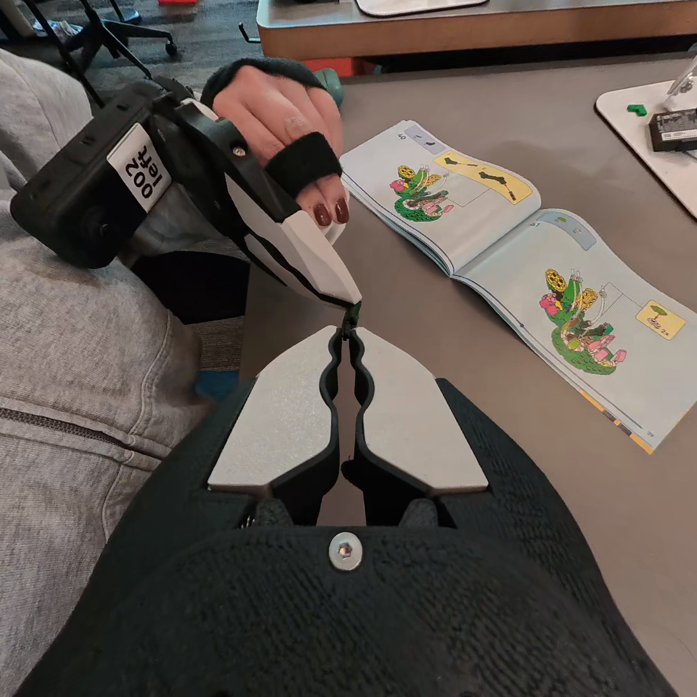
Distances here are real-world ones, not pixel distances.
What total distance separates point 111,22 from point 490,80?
2545 millimetres

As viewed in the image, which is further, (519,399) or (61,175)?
(519,399)

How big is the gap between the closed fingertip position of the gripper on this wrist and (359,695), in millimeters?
120

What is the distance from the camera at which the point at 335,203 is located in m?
0.166

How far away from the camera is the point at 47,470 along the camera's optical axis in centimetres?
13.7

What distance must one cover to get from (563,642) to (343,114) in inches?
18.41

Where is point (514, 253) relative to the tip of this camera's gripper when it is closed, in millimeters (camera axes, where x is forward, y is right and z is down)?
(118, 149, -77)

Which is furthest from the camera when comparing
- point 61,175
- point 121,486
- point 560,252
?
point 560,252

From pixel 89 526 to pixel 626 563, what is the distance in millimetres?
308

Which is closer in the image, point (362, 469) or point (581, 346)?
point (362, 469)

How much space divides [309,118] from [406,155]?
0.660 ft

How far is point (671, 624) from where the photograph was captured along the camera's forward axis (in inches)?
6.71

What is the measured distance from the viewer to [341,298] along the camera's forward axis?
0.163 metres

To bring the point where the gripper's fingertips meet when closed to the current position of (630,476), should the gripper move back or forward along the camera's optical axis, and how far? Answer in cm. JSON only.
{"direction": "forward", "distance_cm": 5.6}

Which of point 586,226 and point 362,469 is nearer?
point 362,469

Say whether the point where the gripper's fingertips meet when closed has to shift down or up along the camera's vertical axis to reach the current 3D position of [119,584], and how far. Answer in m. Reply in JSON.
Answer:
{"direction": "down", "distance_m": 0.048}

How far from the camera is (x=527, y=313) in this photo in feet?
0.800

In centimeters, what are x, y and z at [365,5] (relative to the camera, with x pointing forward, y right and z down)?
(36.1, 2.1, -42.4)

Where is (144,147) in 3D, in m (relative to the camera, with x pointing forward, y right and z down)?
(0.168, -0.117, -0.115)

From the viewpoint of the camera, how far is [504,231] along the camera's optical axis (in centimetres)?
27.8

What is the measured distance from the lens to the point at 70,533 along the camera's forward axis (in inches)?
5.41

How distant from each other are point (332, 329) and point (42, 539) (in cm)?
15.7

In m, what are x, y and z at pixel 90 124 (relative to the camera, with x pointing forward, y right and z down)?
(0.156, -0.137, -0.120)

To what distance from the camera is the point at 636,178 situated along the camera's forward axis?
1.005 ft

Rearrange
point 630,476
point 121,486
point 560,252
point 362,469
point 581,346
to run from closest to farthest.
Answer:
point 362,469, point 121,486, point 630,476, point 581,346, point 560,252

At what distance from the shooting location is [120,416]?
0.171 metres

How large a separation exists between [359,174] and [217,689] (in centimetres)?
37.3
